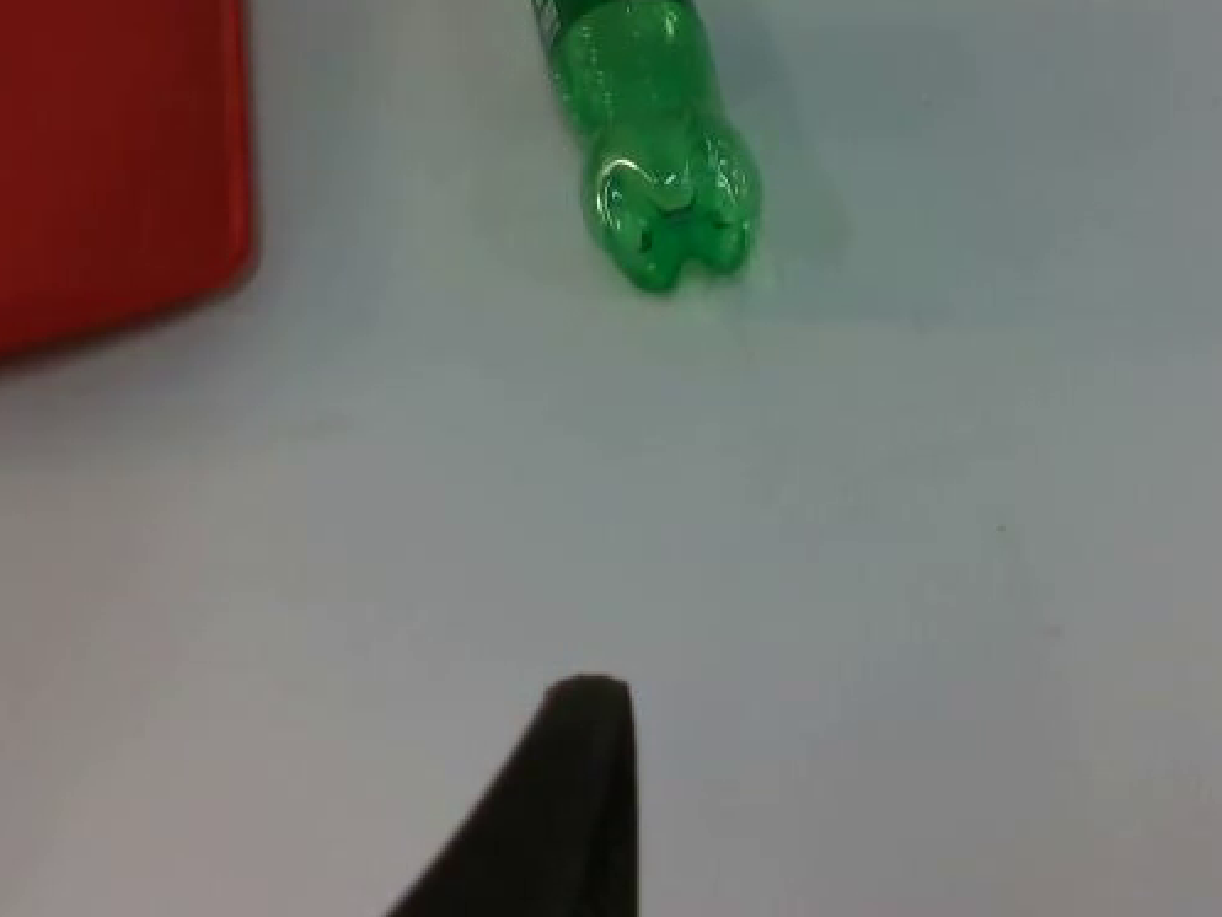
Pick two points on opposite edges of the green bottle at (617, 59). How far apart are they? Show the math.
Actual span: about 5.6 cm
Edges: (555, 76), (705, 36)
Span in the image = sqrt((705 - 555)^2 + (76 - 36)^2) = 155 px
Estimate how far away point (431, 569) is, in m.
0.451
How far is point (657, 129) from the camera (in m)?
0.499
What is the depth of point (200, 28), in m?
0.631
